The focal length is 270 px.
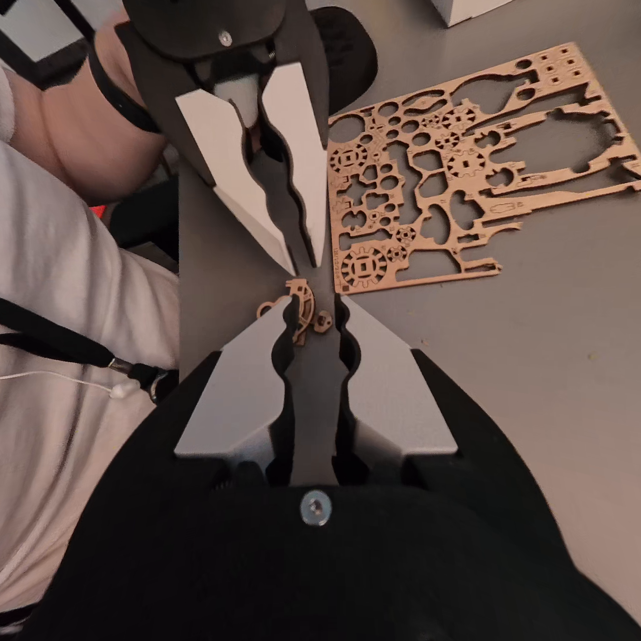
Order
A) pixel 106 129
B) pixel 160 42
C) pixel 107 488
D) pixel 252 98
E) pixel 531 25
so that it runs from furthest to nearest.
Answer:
pixel 106 129, pixel 531 25, pixel 252 98, pixel 160 42, pixel 107 488

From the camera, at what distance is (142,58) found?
123mm

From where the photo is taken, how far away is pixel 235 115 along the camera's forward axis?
0.444 ft

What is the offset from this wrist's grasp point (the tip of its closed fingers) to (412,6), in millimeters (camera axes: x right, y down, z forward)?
(88, -279, 97)

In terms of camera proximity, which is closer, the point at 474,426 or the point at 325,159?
the point at 474,426

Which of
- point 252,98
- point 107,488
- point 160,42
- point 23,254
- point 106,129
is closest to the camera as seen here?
point 107,488

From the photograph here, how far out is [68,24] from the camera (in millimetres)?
1198

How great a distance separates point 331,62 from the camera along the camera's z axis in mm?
228

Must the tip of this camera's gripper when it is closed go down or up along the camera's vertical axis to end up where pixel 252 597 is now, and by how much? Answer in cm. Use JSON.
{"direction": "down", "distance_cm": 5.5}

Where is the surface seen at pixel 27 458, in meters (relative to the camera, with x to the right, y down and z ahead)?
(-0.171, 0.080, 0.157)

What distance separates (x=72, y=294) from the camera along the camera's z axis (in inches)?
7.84

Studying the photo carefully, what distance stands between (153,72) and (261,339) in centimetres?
13.6

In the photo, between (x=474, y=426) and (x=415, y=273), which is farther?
(x=415, y=273)

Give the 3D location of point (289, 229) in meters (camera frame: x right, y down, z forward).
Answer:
(-0.024, -0.071, 0.210)

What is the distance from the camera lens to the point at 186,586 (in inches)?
1.63

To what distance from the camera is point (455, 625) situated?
0.124ft

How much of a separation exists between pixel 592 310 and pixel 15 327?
32.2 cm

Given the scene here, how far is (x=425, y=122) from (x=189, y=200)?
21.0cm

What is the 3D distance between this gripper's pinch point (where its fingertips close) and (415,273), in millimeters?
68

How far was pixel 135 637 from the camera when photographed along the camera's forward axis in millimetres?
37

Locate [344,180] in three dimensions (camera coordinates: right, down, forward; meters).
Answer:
(0.019, -0.107, 0.206)

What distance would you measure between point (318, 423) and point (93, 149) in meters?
0.33

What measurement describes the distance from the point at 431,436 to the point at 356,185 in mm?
193

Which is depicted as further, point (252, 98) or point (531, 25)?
point (531, 25)

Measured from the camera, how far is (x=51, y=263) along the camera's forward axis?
7.61 inches

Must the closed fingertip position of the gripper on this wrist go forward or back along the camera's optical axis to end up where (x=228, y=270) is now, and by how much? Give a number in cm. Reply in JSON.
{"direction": "forward", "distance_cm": 6.0}

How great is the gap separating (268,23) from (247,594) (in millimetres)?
201
